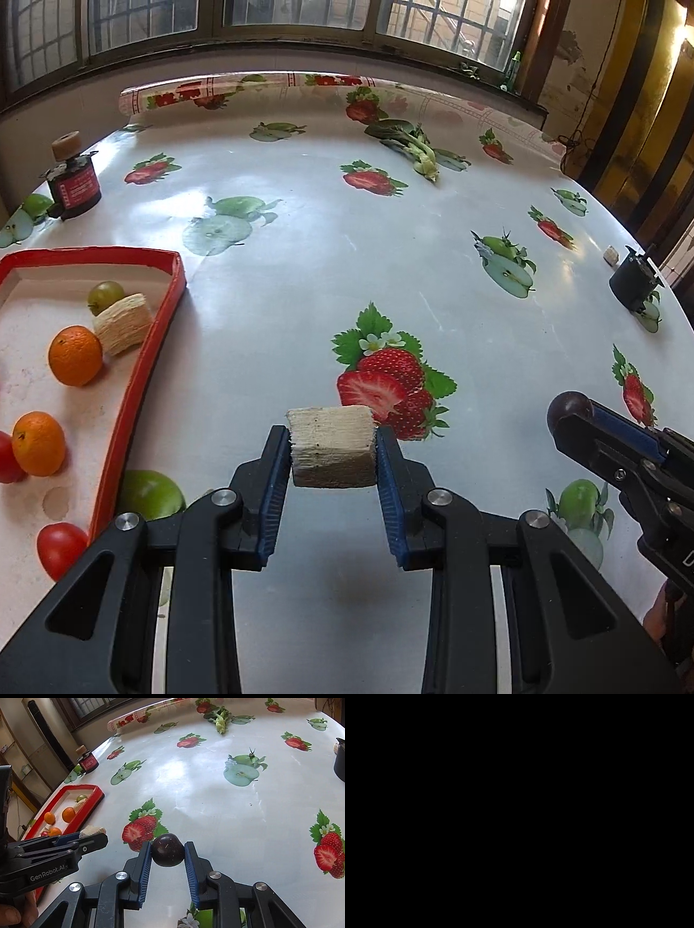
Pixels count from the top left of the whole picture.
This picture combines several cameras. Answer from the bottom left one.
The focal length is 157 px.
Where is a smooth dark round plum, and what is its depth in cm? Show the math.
Position in the image: (167, 853)
Edges: (157, 837), (176, 865)
Size in the image = √((176 − 157)² + (865 − 837)²) = 34 px
Real size ≈ 2.5 cm
Distance = focal length × real size ÷ size in the image = 157 × 2.5 ÷ 34 = 11.5 cm
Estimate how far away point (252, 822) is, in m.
0.171
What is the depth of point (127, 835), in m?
0.228
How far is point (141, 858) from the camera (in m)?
0.093
